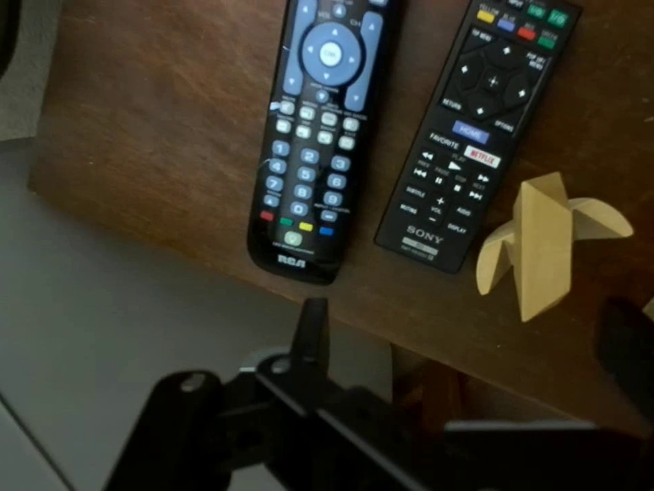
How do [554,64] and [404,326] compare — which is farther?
[404,326]

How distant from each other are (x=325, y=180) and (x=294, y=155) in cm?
1.8

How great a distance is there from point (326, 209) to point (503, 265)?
91 millimetres

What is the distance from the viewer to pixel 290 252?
24.6 cm

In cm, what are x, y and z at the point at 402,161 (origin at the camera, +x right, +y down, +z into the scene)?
(3.8, -4.2, 24.6)

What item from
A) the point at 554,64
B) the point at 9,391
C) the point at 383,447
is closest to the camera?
the point at 383,447

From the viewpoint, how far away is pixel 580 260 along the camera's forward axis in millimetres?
245

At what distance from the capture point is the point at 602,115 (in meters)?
0.22

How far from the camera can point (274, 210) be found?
24.0 cm

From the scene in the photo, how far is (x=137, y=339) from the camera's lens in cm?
32.2

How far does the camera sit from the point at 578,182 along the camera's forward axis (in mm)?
234

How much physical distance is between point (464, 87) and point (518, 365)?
0.506ft

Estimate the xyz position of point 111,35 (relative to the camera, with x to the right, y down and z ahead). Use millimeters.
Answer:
(-105, -103, 256)

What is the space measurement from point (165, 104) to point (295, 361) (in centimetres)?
18.7

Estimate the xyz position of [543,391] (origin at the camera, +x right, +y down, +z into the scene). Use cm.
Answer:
(12.2, 8.3, 27.1)

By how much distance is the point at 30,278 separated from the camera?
29.5 centimetres

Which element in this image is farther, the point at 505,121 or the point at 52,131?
the point at 52,131

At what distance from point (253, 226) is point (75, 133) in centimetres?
11.1

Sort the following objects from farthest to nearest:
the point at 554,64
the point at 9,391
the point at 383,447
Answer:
the point at 9,391 > the point at 554,64 > the point at 383,447

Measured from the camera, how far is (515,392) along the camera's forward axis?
0.28m

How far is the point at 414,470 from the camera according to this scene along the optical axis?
7.4 centimetres

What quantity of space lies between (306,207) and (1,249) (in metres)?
0.18

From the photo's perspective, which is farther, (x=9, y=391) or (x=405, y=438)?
(x=9, y=391)
